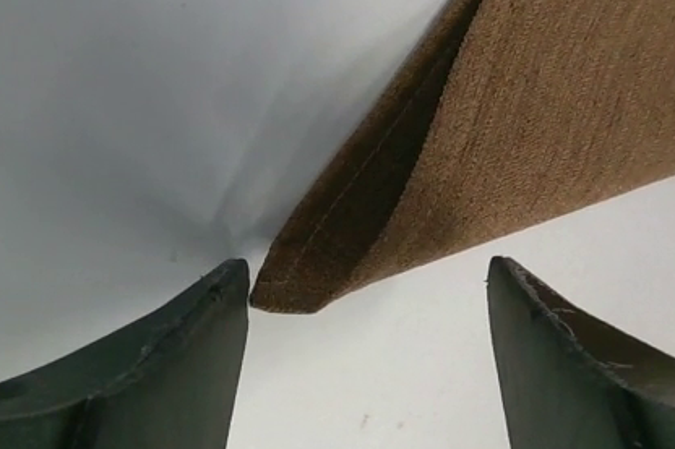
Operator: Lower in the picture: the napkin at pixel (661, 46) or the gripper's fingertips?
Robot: the gripper's fingertips
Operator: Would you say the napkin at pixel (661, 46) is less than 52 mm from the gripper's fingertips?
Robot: no
